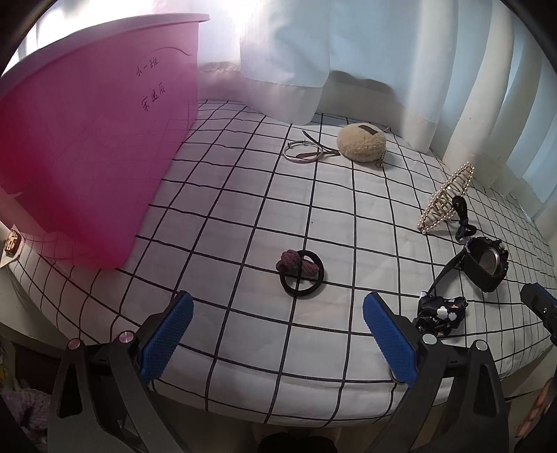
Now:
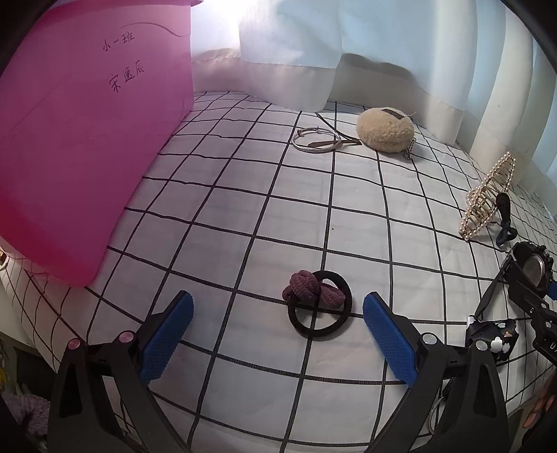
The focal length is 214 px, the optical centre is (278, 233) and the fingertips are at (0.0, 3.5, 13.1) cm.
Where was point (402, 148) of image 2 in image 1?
[374, 158]
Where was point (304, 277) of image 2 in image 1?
[290, 254]
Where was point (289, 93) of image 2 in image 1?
[282, 108]
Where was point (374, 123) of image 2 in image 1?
[350, 138]
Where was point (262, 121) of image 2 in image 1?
[259, 133]
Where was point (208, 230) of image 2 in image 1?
[220, 223]
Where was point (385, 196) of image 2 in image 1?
[355, 198]
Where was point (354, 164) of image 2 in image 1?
[332, 173]
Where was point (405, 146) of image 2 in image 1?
[377, 157]
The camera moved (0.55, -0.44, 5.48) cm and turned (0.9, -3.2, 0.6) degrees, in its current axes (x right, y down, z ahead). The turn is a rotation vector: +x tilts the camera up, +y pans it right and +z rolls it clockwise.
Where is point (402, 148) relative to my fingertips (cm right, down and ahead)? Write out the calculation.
Match in image 1: (374, 158)
Lens distortion: too large to triangulate
Depth by eye: about 19.0 cm
Right of the camera: about 13.4 cm
Down from the camera: about -9.2 cm
From the fingertips = (right, down, depth) - fingertips = (13.4, -9.2, 19.0) - (0.0, 3.5, 13.1) = (13.4, -12.7, 5.9) cm
If I closed now, would that point be between the fingertips? no
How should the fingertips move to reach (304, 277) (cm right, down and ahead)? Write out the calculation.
Match in image 1: (290, 254)
Lens distortion: small
With the camera's turn undone = (290, 254) rotated by (-0.9, 3.2, -0.6) degrees = (302, 257)
Parallax in y = 257 - 277 = -20 px
Pixels from centre = 257 - 233 = 24 px
Depth = (focal length * move down - pixels from centre * move ahead) / parallax = (214 * (-0.44) - 24 * 5.48) / (-20) = (-94.16 - 131.52) / (-20) = -225.68 / (-20) = 11.3 cm
Right of the camera = (x - centre x) * depth / focal length = (304 - 278) * 11.3 / 214 = 1.4 cm
Down from the camera = (y - centre y) * depth / focal length = (277 - 233) * 11.3 / 214 = 2.3 cm
From the fingertips = (right, down, depth) - fingertips = (1.4, 2.3, 11.3) - (0.0, 3.5, 13.1) = (1.4, -1.2, -1.8) cm
If I closed now, would that point be between the fingertips? maybe
